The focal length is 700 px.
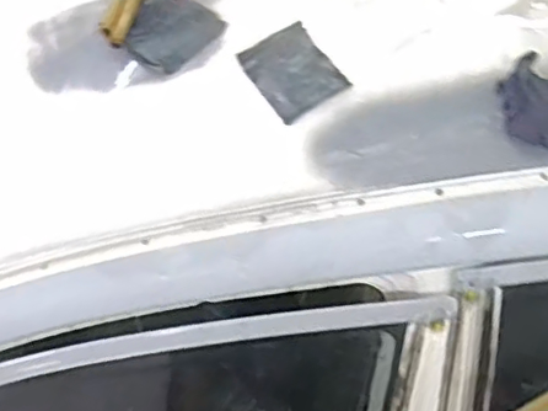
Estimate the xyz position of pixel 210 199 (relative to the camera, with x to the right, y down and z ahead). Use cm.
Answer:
(-6.7, -0.6, 74.4)

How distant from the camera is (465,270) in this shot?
2.384ft

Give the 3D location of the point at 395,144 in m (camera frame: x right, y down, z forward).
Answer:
(0.133, -0.067, 0.761)

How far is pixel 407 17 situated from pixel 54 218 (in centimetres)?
46.5

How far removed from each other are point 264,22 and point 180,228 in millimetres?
270

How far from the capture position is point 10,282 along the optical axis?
764 mm

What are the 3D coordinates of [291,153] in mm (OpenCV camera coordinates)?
(19, -57, 756)

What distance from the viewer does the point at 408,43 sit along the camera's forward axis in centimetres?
79.5

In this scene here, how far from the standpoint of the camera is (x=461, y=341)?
2.490 feet

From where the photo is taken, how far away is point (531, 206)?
71.0cm

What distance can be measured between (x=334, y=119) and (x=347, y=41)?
4.11 inches

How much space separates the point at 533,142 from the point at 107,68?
502mm

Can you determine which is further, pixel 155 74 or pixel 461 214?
pixel 155 74

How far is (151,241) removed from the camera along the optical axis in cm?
74.5

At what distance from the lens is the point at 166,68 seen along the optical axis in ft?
2.731

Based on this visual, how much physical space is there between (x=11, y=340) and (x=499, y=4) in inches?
26.46

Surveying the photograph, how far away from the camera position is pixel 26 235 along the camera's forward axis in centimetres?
77.3

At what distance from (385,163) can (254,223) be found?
0.513ft

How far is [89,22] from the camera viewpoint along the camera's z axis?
889 mm

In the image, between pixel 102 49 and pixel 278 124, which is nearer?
pixel 278 124

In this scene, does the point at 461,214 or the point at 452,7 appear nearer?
the point at 461,214
